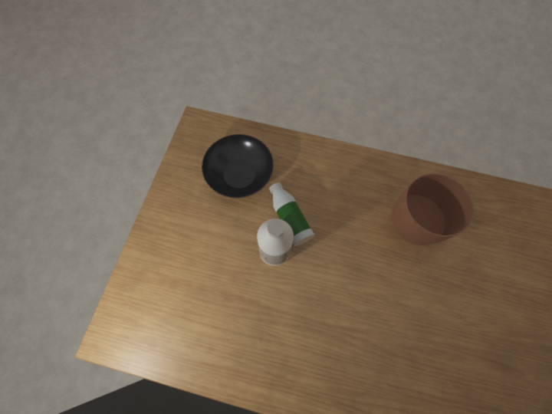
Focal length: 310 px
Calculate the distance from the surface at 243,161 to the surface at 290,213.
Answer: roughly 20 centimetres
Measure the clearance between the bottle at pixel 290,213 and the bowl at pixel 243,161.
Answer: roughly 1 centimetre
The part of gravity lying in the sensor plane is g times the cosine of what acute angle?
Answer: roughly 69°
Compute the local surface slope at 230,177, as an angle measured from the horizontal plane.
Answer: roughly 0°
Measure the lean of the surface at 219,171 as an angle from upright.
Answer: roughly 58°
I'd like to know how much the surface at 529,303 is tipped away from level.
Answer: roughly 0°
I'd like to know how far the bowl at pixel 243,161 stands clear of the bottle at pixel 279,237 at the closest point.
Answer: roughly 9 centimetres
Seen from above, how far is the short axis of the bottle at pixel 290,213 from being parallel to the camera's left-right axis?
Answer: roughly 29°
